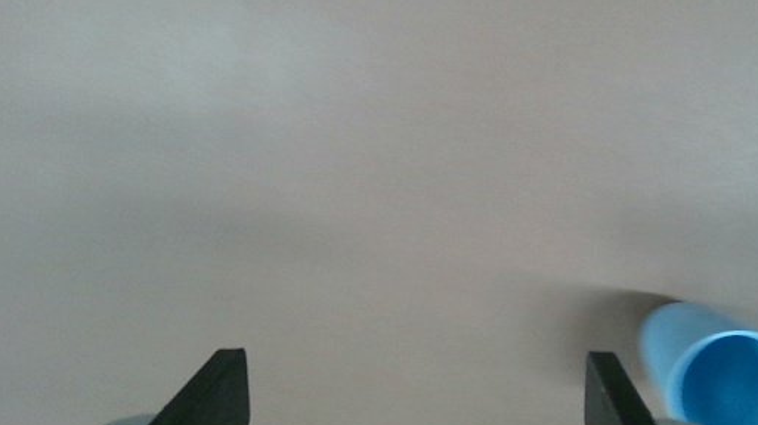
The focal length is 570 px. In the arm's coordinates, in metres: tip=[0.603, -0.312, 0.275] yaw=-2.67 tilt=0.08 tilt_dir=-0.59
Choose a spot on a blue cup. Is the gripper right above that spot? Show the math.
Blue cup: at (724, 377)
Where the gripper would land: (453, 244)
Gap right in the picture ≈ 0.184 m
Gap up in the picture ≈ -0.087 m
Picture right, in the arm's axes = (cos(yaw), sin(yaw)) = (cos(-2.67), sin(-2.67)) = (-0.891, -0.454)
Picture up, in the arm's axes = (-sin(yaw), cos(yaw)) = (0.454, -0.891)
Move = gap right × picture right + gap up × picture up = 0.184 × (-0.891, -0.454) + (-0.087) × (0.454, -0.891) = (-0.203, -0.006) m
Target = tip + move = (0.603, -0.312) + (-0.203, -0.006) = (0.400, -0.318) m
Distance to move = √((-0.203)² + (-0.006)²) = 0.203 m
Lined up (within 0.02 m)? 0.203 ≥ 0.02, so no
